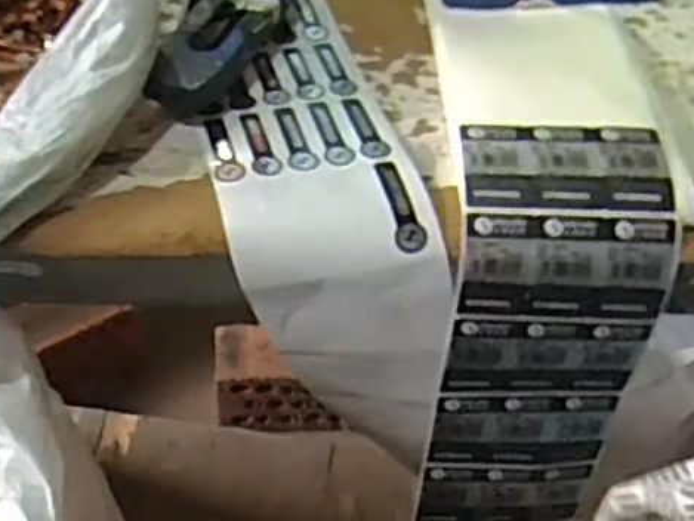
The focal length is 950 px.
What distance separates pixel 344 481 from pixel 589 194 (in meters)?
0.642

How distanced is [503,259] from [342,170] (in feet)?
0.298

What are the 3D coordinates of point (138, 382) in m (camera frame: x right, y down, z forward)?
(-0.280, 0.164, 1.257)

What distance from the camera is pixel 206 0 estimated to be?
0.556 m

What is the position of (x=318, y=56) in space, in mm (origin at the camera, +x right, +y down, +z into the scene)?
(-17, -119, 563)

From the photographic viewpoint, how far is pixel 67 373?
1213 millimetres

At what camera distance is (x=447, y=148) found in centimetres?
50.6

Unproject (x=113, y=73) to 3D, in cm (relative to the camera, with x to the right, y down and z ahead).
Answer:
(-11.5, -9.3, 46.4)

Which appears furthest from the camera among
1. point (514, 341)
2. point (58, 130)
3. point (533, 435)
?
point (533, 435)

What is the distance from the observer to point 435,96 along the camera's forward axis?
538 mm

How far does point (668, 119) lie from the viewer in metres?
0.528

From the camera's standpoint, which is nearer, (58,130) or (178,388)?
(58,130)

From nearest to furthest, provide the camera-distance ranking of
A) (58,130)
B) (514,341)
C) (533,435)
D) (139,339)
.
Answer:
(58,130)
(514,341)
(533,435)
(139,339)

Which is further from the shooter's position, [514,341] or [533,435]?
[533,435]

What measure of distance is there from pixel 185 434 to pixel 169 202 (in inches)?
25.68

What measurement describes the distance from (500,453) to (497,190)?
0.165 metres

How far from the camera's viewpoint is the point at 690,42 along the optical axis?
1.957ft

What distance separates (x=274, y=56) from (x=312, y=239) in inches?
5.83

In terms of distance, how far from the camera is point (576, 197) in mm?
477

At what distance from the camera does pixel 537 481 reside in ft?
1.878

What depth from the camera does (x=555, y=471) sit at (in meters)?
0.569

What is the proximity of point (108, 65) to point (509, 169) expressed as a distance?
205mm

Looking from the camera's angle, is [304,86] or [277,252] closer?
[277,252]
